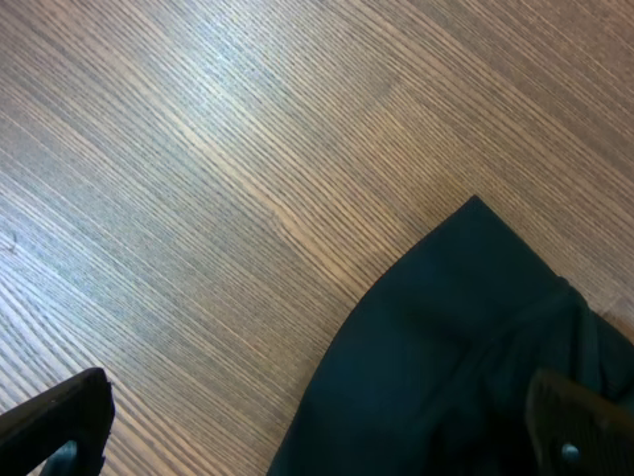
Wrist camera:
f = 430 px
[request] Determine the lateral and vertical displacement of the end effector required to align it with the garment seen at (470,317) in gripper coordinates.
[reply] Go 7.7 cm to the right and 6.2 cm down.
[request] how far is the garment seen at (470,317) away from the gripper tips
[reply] My estimate: 14.8 cm.
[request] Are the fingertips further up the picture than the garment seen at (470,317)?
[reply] No.
